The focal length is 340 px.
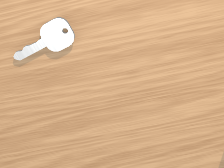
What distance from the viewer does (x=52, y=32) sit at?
237mm

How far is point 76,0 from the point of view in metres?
0.23

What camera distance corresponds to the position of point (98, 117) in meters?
0.27

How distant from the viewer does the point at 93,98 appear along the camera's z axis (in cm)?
26.0

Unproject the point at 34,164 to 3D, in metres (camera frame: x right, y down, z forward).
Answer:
(-0.065, 0.067, 0.281)

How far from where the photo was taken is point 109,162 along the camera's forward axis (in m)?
0.28

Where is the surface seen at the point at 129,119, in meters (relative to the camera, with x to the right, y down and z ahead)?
(0.014, 0.028, 0.267)

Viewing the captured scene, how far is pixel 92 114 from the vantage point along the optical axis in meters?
0.27

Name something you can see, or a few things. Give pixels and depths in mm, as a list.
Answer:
- key [49,38]: 239 mm

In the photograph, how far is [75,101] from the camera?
261mm

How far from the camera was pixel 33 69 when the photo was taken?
251mm
